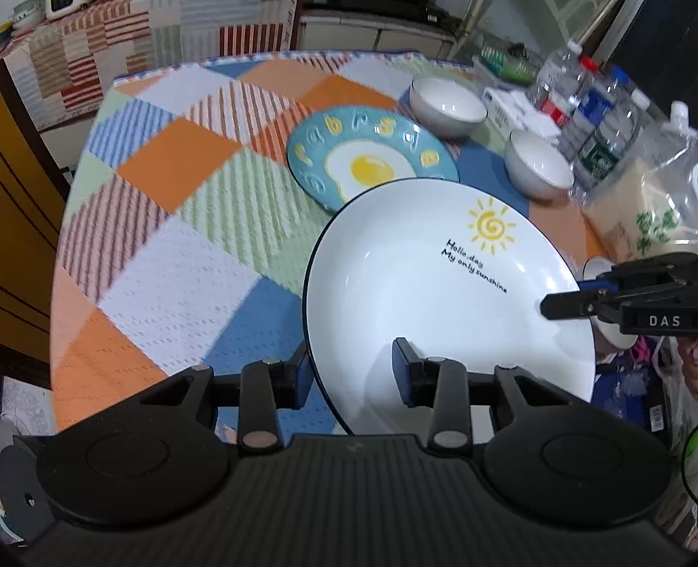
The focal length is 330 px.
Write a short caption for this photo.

Robot grippers above a patchwork-covered table

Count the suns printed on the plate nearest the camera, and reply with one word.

One

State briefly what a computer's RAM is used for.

Holding data temporarily while in use

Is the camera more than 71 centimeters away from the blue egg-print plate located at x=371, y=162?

No

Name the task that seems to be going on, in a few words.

Handling plates at a table

